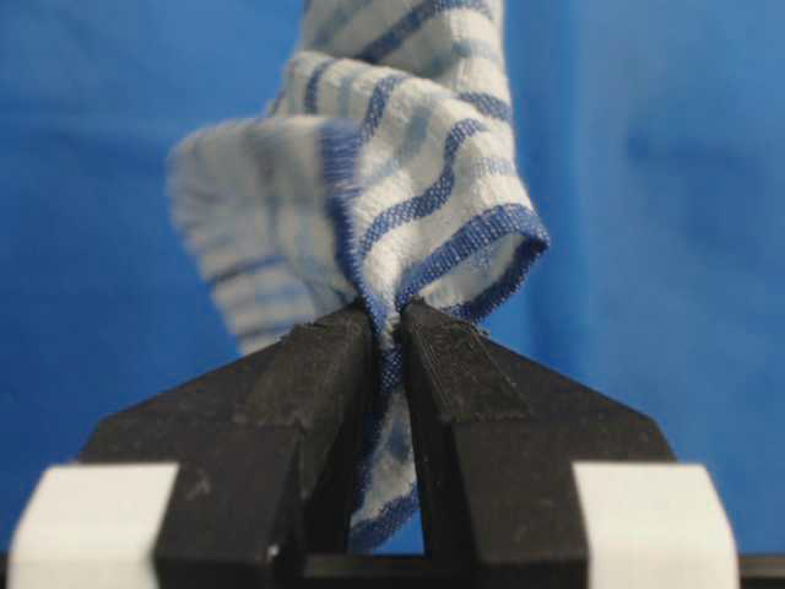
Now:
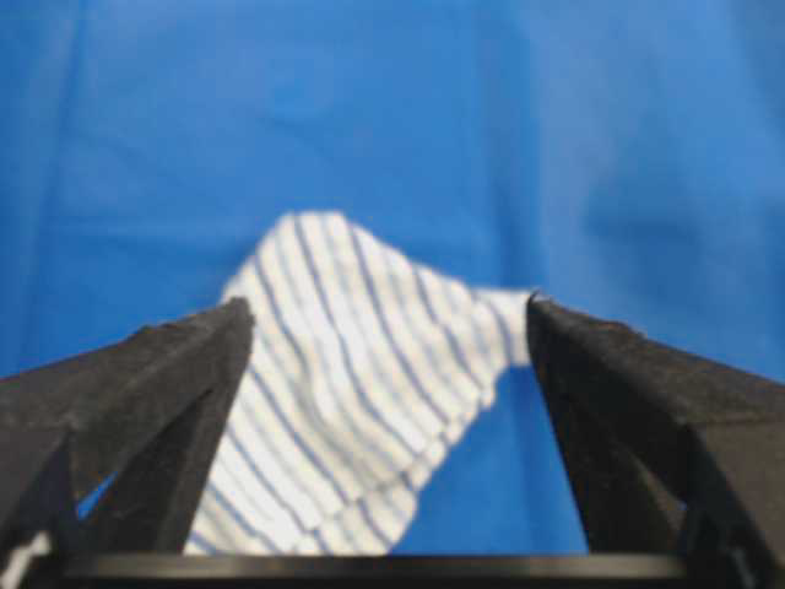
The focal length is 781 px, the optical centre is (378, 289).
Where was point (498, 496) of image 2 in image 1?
hidden
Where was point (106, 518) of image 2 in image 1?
on the gripper
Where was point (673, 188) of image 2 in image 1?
[732, 93]
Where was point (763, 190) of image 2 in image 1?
out of view
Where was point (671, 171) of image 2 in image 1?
[730, 74]
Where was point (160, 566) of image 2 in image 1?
on the gripper
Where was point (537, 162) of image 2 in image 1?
[574, 55]
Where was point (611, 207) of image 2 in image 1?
[659, 111]
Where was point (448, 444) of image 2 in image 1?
hidden
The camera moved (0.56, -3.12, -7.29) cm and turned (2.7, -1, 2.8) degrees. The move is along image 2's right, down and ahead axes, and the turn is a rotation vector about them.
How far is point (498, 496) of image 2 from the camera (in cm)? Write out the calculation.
In image 1: hidden, so can't triangulate
Estimated depth ≈ 41.9 cm
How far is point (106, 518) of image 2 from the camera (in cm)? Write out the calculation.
In image 1: it moves with the camera, so can't triangulate
Estimated depth ≈ 12.6 cm
